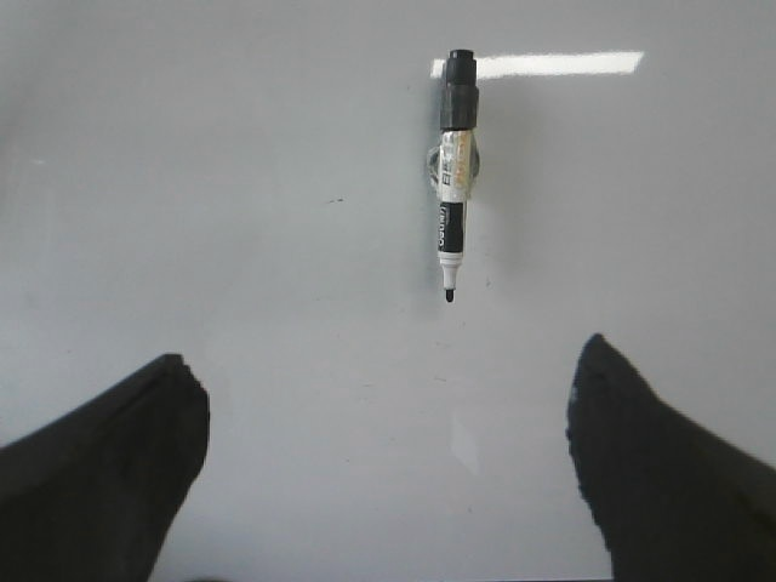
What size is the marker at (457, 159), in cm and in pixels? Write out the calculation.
True size ≈ 13.4 cm
Edge pixels: (447, 300), (465, 50)
Apparent size = sqrt((465 - 447)^2 + (300 - 50)^2) = 251 px
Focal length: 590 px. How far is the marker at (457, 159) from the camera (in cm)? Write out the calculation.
Distance from the camera = focal length * true size / apparent size = 590 * 13.4 / 251 = 31.5 cm
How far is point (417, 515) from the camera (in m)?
0.41
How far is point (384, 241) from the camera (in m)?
0.35
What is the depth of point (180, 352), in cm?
37.6
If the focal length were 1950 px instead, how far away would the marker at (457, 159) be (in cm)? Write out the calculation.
Distance from the camera = focal length * true size / apparent size = 1950 * 13.4 / 251 = 104.1 cm
